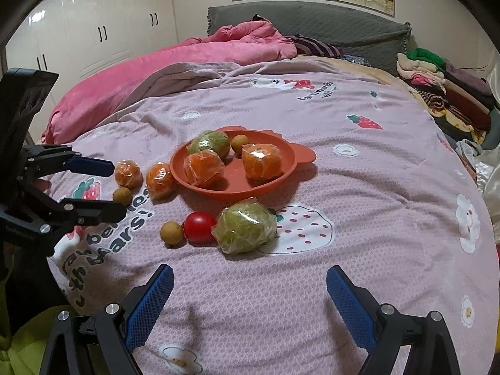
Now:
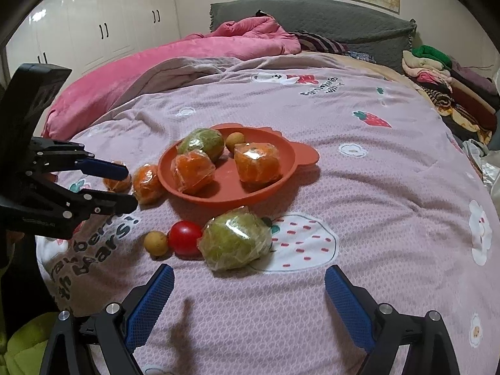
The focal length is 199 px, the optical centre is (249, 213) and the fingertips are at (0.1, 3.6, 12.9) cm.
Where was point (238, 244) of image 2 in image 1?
[249, 228]
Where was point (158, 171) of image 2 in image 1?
[170, 169]
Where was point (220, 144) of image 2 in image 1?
[226, 145]
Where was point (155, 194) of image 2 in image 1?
[168, 190]
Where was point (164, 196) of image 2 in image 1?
[176, 191]
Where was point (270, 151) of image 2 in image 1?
[274, 151]
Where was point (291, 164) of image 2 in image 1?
[291, 162]
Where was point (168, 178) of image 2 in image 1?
[181, 175]
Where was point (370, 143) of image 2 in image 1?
[362, 144]
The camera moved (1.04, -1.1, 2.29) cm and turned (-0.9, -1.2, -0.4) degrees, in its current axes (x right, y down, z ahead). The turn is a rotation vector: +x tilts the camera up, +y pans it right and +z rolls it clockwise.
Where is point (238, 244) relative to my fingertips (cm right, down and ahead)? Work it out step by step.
Same point in image 1: (249, 228)
Lens distortion: small
Without the rotation = (249, 228) rotated by (0.9, 1.2, 0.4) degrees = (253, 225)
Disparity in y = 225 - 244 = -19 px
Pixels from centre = 225 - 213 = 12 px
Depth = (focal length * move down - pixels from centre * move ahead) / disparity = (199 * (-1.1) - 12 * 2.29) / (-19) = (-218.9 - 27.48) / (-19) = -246.38 / (-19) = 13.0 cm
Right of the camera = (x - centre x) * depth / focal length = (238 - 249) * 13.0 / 199 = -0.7 cm
Down from the camera = (y - centre y) * depth / focal length = (244 - 213) * 13.0 / 199 = 2.0 cm
Offset = (right, down, depth) - fingertips = (-0.7, 2.0, 13.0) - (0.1, 3.6, 12.9) = (-0.8, -1.6, 0.1) cm
Between the fingers? maybe
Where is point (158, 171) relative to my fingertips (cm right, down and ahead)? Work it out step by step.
Same point in image 1: (170, 169)
Lens distortion: too large to triangulate
Depth ≈ 18.7 cm
Right of the camera ≈ -9.5 cm
Down from the camera ≈ -4.3 cm
Offset = (right, down, depth) - fingertips = (-9.5, -4.3, 18.7) - (0.1, 3.6, 12.9) = (-9.6, -7.9, 5.8) cm
Between the fingers? no
